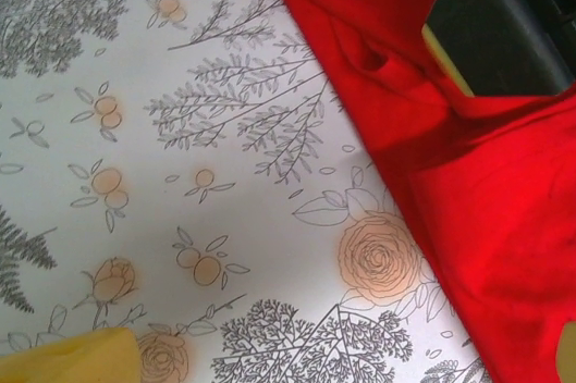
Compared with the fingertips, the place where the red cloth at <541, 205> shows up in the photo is higher.
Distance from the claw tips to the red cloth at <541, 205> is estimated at 137 millimetres.
